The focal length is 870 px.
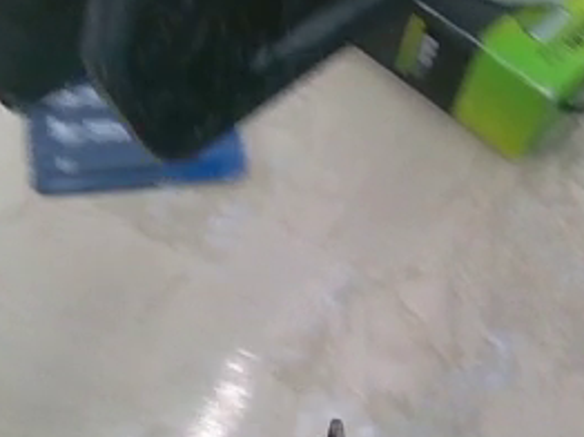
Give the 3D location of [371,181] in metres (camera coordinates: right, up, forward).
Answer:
(0.042, 0.019, 0.458)

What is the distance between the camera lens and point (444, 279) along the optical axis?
16.85 inches

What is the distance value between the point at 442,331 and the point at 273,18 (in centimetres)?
34.4

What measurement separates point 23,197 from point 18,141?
0.110 feet

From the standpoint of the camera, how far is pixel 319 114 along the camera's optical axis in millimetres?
481

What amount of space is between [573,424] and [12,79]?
335 millimetres

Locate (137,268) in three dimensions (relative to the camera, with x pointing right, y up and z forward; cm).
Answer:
(-7.1, -2.4, 41.3)

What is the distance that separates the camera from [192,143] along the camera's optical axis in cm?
8.3

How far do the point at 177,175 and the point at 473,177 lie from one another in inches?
6.14

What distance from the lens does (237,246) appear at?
426 millimetres

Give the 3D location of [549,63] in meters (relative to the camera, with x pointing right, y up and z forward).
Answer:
(0.133, 0.080, 0.449)

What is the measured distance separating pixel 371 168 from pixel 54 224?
0.525 ft

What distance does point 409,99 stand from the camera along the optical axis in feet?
1.626

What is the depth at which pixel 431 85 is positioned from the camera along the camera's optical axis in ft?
1.592

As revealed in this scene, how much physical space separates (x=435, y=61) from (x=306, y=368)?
0.611ft

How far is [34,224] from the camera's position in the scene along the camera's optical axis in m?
0.421

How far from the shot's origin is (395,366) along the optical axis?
0.397 metres

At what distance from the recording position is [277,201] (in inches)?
17.48
